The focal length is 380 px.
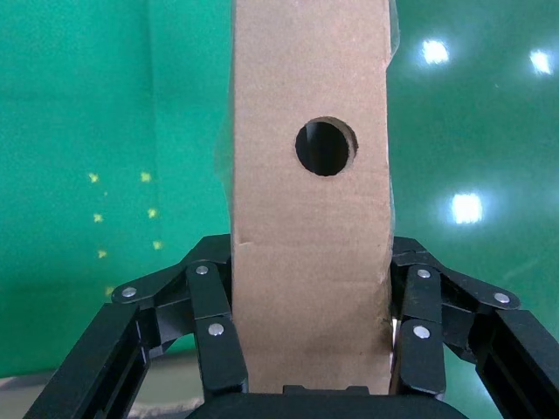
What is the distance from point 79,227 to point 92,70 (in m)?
0.240

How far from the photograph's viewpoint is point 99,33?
591 mm

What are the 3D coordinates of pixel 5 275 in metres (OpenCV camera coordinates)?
(-0.365, 0.088, 0.507)

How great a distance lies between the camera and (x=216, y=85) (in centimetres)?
61.2

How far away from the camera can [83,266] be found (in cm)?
52.9

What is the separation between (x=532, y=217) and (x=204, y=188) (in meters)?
0.583

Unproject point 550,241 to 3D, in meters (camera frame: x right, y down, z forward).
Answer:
(0.492, 0.058, 0.677)

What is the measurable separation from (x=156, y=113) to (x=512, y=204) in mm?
630

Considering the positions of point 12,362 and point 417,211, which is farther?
point 417,211

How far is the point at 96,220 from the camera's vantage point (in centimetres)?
54.4

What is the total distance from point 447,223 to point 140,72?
1.834ft

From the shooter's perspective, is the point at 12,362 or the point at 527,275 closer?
the point at 12,362

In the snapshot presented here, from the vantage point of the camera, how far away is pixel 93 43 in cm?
58.7

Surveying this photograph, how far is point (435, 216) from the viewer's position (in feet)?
2.112

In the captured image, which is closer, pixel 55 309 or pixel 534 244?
pixel 55 309

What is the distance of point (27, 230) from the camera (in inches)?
20.76

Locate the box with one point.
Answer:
(312, 201)

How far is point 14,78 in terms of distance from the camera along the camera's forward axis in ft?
1.819
